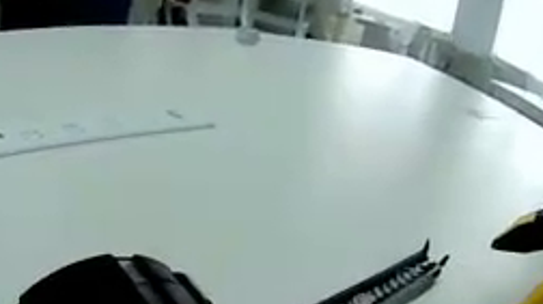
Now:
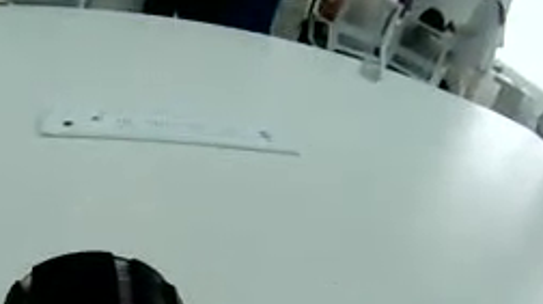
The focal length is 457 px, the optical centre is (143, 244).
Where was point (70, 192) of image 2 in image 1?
[0, 216]
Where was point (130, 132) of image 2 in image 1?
[40, 141]
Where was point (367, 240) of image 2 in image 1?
[312, 190]
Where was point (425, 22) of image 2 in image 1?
out of view
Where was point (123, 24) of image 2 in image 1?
out of view
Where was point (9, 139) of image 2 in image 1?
out of view
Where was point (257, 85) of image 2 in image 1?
[147, 71]
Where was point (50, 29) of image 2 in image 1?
out of view
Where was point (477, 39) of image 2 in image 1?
out of view
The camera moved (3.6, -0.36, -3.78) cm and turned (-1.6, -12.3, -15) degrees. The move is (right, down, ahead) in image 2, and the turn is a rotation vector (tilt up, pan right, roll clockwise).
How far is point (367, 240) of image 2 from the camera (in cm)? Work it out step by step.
In image 1: (312, 190)
Lens distortion: too large to triangulate
Estimated depth ≈ 39.6 cm
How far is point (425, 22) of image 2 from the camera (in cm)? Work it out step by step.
In image 1: out of view, so can't triangulate
Estimated depth ≈ 310.1 cm
